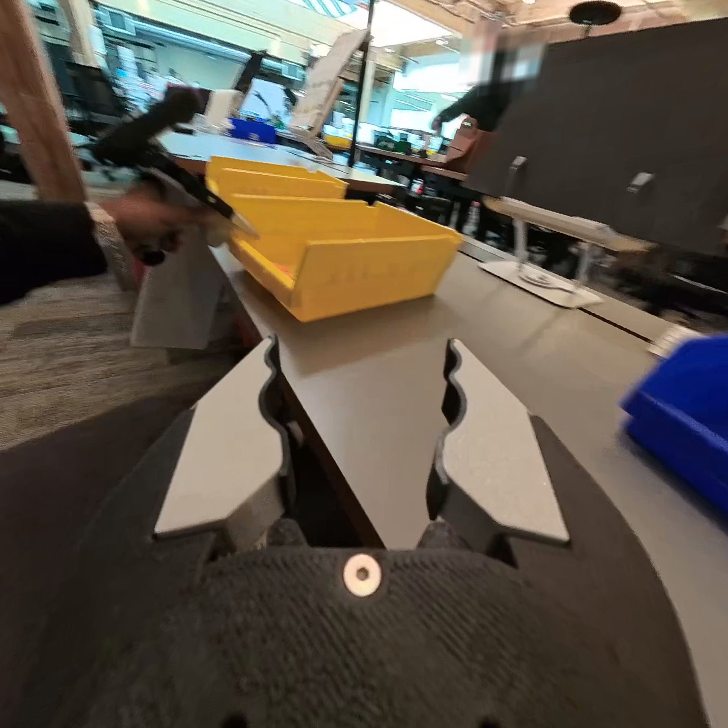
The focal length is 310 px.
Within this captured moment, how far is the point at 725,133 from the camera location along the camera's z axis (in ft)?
1.36

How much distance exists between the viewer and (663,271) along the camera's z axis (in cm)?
172.4

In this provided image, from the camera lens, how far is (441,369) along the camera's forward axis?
1.159ft

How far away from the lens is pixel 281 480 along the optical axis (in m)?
0.07

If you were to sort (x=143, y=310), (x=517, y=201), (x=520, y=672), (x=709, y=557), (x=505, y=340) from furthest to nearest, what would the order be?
1. (x=143, y=310)
2. (x=517, y=201)
3. (x=505, y=340)
4. (x=709, y=557)
5. (x=520, y=672)

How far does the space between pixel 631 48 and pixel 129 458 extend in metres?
1.11

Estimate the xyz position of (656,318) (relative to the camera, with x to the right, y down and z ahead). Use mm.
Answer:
(587, -91, 613)

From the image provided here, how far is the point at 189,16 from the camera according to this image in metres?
4.55

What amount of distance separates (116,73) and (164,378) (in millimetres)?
6067

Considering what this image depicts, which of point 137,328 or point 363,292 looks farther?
point 137,328

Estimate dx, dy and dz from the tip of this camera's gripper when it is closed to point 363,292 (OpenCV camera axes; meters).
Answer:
(0.000, -0.083, 0.261)

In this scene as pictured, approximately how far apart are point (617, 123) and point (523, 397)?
524mm

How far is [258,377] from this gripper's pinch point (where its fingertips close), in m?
0.06

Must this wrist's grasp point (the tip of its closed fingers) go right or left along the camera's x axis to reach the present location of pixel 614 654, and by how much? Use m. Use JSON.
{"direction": "right", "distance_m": 0.037}

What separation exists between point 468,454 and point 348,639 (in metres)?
0.05

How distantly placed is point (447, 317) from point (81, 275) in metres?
0.46

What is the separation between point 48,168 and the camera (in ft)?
4.71

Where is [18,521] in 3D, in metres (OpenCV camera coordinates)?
(-0.485, 0.221, 0.429)

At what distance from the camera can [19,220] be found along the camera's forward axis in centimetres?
27.8

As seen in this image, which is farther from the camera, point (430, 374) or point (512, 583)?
point (430, 374)

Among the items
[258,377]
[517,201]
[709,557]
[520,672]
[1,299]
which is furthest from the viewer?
[517,201]

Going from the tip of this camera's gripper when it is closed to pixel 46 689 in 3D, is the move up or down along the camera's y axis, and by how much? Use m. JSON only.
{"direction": "down", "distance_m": 0.059}

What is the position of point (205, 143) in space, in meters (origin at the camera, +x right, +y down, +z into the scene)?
(-0.616, -0.856, 1.186)

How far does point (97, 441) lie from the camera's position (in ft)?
1.77

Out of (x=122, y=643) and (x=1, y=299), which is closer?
(x=122, y=643)

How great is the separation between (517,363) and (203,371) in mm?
1191

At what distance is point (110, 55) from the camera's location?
4464mm
